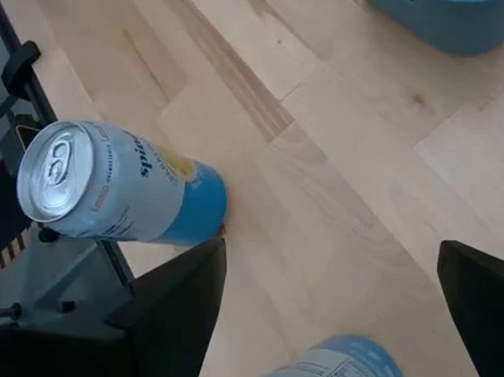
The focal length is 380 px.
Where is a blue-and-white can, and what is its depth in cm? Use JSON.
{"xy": [109, 200], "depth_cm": 19.3}
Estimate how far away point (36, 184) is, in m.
0.198
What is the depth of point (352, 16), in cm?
28.8
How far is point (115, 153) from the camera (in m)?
0.195
